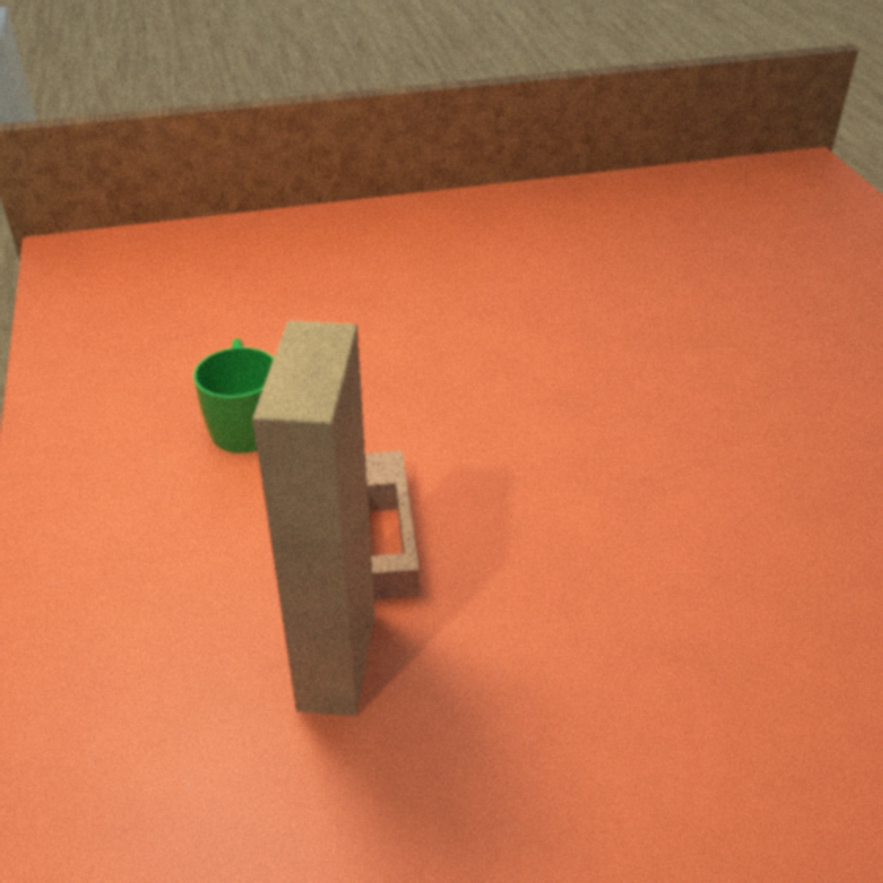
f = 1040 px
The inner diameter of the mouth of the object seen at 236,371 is 6.6 centimetres.
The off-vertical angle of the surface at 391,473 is 90°.
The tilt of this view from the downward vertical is 50°.
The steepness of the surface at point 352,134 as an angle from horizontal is 90°.
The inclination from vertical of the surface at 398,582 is 0°.
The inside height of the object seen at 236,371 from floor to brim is 5.9 centimetres.
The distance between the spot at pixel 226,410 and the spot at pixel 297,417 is 34.0 centimetres.
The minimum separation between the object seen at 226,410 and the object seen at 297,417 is 18.2 centimetres.
